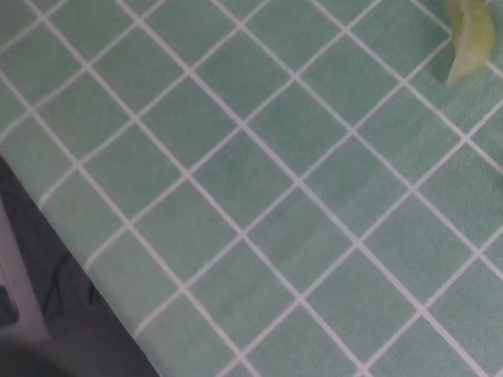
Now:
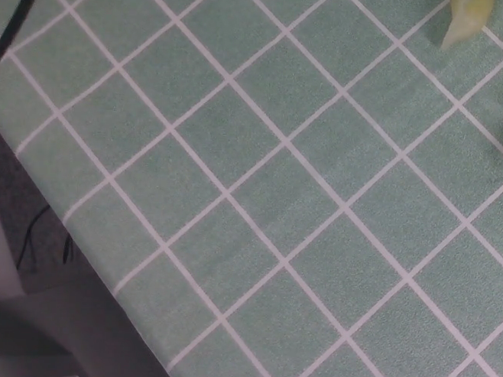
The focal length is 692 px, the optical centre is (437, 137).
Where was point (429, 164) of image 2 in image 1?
[440, 197]
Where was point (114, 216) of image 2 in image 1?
[134, 263]
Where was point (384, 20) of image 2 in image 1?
[390, 60]
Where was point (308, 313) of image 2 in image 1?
[325, 351]
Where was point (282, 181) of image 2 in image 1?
[296, 220]
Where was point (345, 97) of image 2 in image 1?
[354, 136]
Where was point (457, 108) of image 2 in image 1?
[465, 141]
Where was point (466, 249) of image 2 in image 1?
[479, 279]
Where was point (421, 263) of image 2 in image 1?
[435, 295]
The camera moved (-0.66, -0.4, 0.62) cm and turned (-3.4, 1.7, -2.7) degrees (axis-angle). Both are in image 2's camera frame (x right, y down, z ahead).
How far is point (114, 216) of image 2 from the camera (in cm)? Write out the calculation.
In image 1: (134, 263)
Lens distortion: small
With the camera's turn undone = (134, 263) rotated by (3.4, -1.7, 2.7) degrees = (107, 208)
Shift in y = 208 - 216 = -8 px, too small to triangulate
Depth by eye ~ 36.1 cm
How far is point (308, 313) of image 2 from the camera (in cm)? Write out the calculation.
In image 1: (325, 351)
Lens distortion: small
With the camera's turn undone = (325, 351) rotated by (3.4, -1.7, 2.7) degrees = (297, 302)
Shift in x = 297 - 308 = -11 px
Pixels from centre = 297 - 437 = -140 px
Depth = (focal length * move right - pixels from centre * move ahead) / shift = (692 * (-0.66) - (-140) * 0.62) / (-11) = (-456.72 - (-86.8)) / (-11) = -369.92 / (-11) = 33.6 cm
